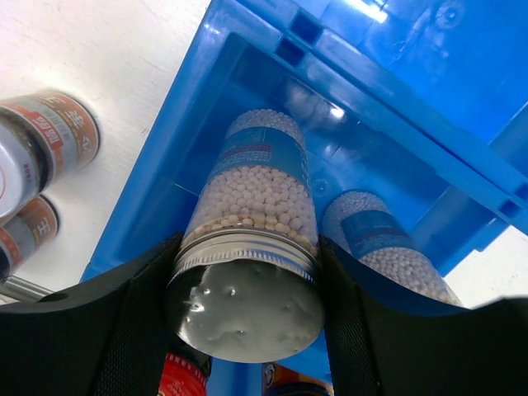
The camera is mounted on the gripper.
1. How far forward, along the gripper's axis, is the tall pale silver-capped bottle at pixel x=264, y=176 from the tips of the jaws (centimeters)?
1.7 cm
